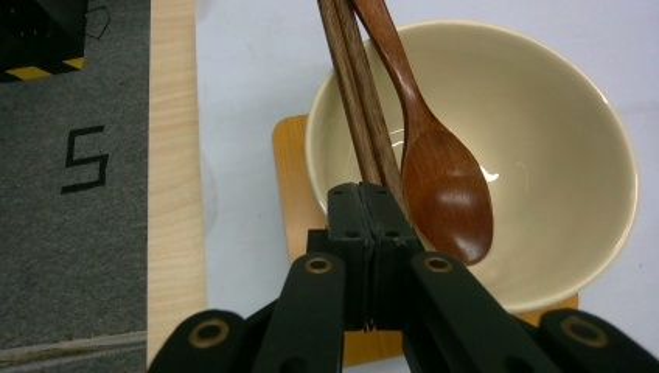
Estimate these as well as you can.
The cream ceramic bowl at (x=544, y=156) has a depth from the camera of 16 cm.
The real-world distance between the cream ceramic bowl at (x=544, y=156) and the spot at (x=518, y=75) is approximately 4 cm.
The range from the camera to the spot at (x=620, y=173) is 12 cm.
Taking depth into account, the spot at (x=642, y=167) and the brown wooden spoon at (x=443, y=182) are 14 cm apart.
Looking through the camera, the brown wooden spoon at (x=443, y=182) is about 15 cm away.
